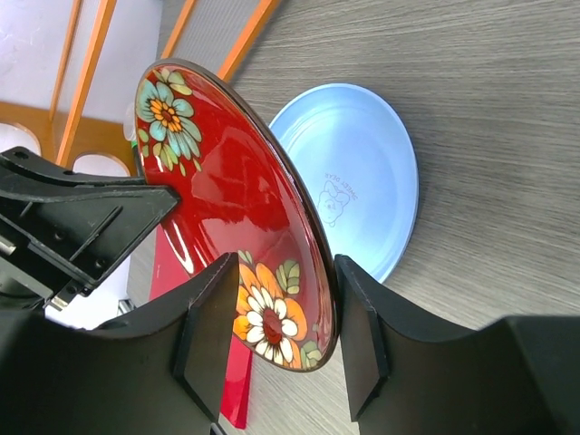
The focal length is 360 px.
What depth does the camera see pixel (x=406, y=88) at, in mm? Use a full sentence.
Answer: Pixel (x=406, y=88) has a depth from the camera of 279 mm.
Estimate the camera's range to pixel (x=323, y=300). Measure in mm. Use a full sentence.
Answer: From the lens, pixel (x=323, y=300) is about 136 mm away.
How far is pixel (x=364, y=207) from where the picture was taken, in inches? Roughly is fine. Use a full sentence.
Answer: The distance from the camera to pixel (x=364, y=207) is 12 in.
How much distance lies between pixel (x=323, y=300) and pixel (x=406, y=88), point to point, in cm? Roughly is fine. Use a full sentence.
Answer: Going straight from pixel (x=323, y=300) to pixel (x=406, y=88) covers 21 cm.
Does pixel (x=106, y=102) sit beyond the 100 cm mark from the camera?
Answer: No
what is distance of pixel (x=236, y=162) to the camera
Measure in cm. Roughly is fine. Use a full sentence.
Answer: From the lens, pixel (x=236, y=162) is about 16 cm away.
